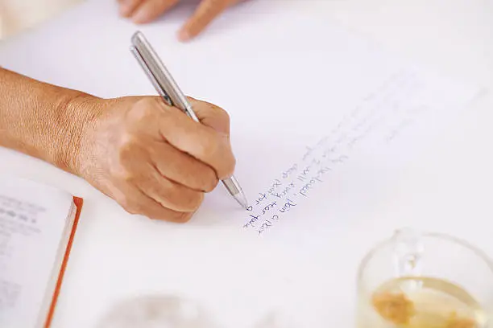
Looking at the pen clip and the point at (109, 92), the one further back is the point at (109, 92).
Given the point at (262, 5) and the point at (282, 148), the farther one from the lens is the point at (262, 5).
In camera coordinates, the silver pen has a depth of 65 centimetres.
